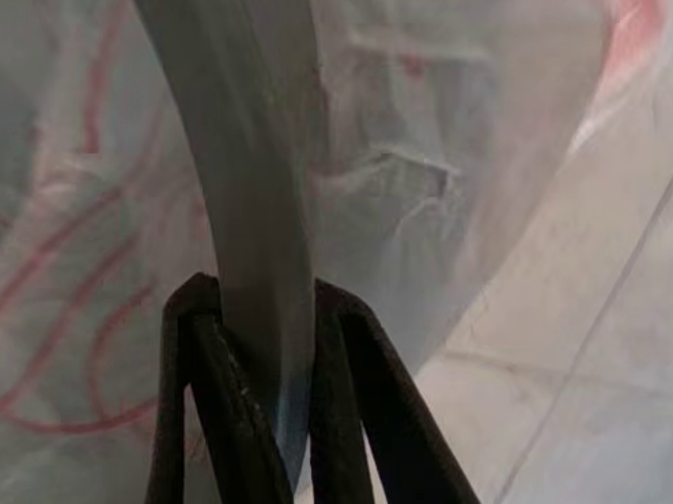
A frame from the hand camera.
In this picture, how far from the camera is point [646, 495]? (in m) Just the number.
0.550
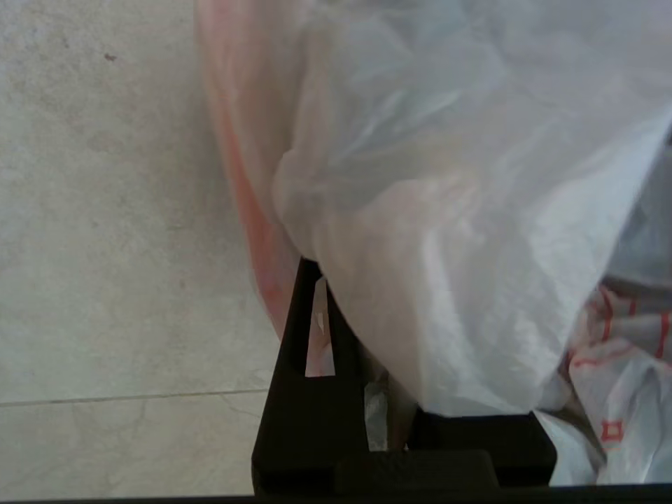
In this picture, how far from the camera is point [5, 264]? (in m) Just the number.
0.304
